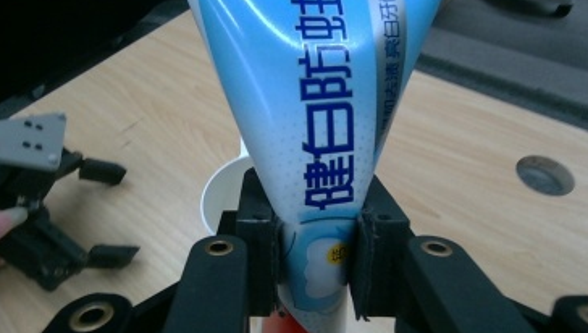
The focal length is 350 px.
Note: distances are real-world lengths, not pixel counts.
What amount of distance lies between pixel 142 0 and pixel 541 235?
5.341 feet

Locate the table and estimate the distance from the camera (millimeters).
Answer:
[457, 194], 340 millimeters

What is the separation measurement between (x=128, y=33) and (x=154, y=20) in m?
0.134

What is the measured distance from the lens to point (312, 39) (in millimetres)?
66

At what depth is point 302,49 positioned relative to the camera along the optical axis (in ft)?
0.215

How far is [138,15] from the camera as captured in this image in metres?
1.495

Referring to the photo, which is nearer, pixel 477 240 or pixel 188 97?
pixel 477 240

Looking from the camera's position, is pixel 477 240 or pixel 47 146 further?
pixel 477 240

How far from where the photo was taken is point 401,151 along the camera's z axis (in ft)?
1.232

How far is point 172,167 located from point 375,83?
1.091 feet

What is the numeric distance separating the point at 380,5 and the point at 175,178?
0.327 meters

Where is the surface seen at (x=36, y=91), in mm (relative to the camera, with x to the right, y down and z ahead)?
(-1010, -295, 1317)

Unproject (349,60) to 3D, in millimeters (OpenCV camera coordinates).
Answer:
(10, -20, 67)

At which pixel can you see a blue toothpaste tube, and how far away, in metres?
[322,97], 0.068 metres

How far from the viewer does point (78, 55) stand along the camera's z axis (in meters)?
1.387

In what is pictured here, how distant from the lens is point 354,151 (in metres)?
0.074

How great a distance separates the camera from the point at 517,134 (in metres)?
0.385

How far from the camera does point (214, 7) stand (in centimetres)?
6.6

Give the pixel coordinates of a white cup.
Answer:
(220, 194)

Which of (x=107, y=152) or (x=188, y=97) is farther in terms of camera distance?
(x=188, y=97)
